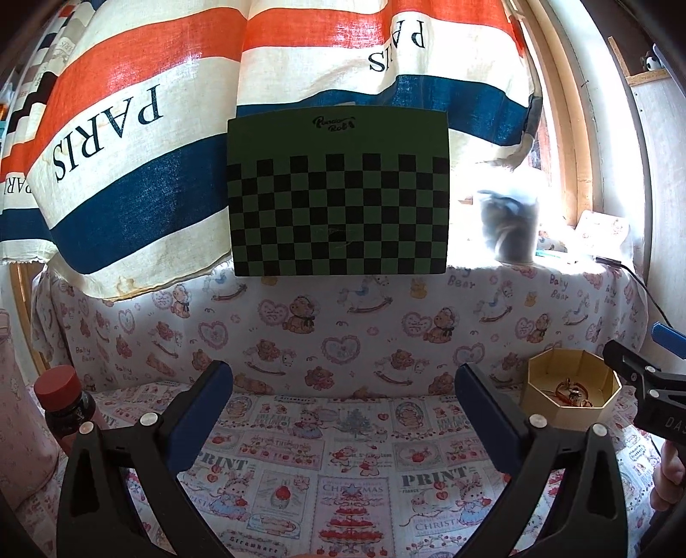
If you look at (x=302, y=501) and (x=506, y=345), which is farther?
(x=506, y=345)

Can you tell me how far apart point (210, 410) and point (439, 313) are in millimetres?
205

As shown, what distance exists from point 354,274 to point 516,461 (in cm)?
16.9

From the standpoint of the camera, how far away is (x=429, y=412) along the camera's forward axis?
0.763 feet

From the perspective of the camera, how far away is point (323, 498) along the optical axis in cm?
14.3

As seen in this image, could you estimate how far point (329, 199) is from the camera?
0.184 m

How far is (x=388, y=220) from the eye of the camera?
0.618 feet

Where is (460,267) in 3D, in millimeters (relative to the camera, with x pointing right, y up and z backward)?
(109, 17, -223)

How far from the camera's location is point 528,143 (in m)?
0.184

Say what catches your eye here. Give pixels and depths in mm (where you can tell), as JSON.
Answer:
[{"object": "green checkered box", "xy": [339, 189], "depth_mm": 182}, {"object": "red-capped bottle", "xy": [64, 404]}]

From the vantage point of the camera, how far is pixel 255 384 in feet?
0.856

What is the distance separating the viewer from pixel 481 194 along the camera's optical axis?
0.239m

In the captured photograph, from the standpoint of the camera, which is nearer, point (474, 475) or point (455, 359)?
point (474, 475)

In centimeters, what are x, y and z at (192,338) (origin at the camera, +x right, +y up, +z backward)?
(-16.1, -5.6, -24.9)

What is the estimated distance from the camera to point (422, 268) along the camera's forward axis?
0.200 meters

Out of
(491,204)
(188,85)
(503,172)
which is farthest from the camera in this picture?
(491,204)

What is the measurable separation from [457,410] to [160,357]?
346mm

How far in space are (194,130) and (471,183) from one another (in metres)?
0.275
